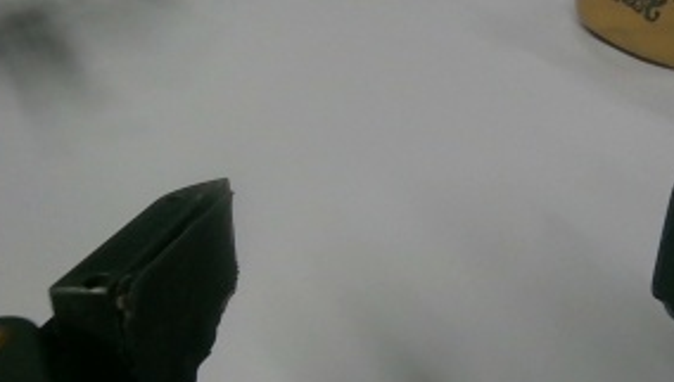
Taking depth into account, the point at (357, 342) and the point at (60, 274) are 14 centimeters apart.
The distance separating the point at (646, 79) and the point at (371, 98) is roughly 14 centimeters.
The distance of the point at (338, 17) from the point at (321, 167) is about 13 centimeters.
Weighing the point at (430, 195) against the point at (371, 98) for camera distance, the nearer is the point at (430, 195).
